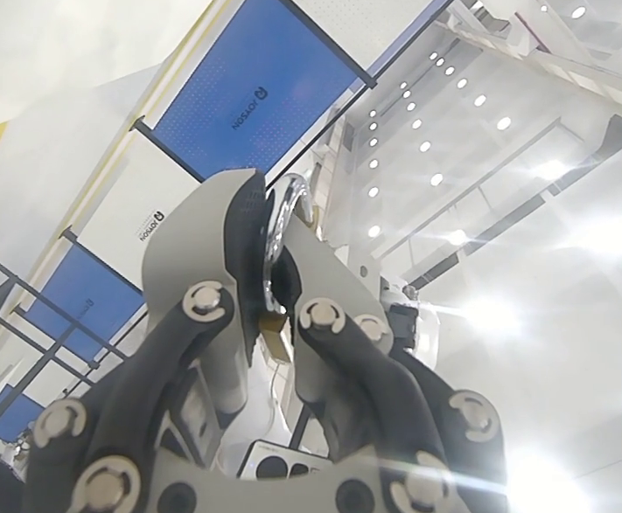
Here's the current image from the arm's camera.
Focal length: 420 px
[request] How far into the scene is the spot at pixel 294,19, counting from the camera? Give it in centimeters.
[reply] Close to 280.4 centimeters.
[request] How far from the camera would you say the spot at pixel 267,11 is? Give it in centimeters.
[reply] Maybe 280.7 centimeters.
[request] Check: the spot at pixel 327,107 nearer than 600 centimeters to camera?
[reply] Yes
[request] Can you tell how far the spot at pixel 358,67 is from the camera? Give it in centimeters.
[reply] Approximately 292.7 centimeters.
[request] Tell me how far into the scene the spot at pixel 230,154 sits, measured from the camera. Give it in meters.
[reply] Around 3.436 meters.
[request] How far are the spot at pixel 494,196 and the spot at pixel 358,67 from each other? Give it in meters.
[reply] It comes to 4.873 meters.
